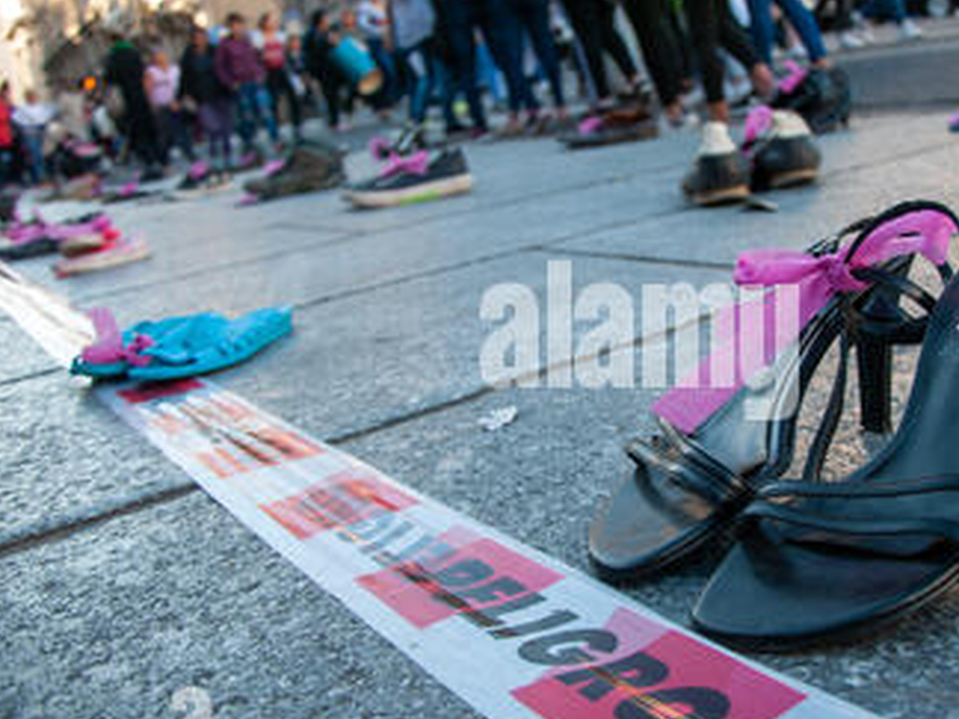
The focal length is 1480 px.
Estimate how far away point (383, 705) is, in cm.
75.1
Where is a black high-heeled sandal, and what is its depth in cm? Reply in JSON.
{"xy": [913, 474], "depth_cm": 79.0}
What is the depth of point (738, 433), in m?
0.871
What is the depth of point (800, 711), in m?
0.713
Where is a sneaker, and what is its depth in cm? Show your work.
Pixel: (415, 179)
Edges: (344, 196), (466, 167)
Apparent size = √((466 − 344)² + (196 − 167)²) = 125 px
Physical size ≈ 21.6 cm
Depth = focal length × physical size / apparent size = 1480 × 21.6 / 125 = 255.7 cm
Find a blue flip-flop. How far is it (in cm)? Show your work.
Pixel: (179, 344)
Edges: (72, 362), (291, 329)
Apparent size = √((291 − 72)² + (362 − 329)²) = 221 px
Physical size ≈ 20.4 cm
Depth = focal length × physical size / apparent size = 1480 × 20.4 / 221 = 136.6 cm
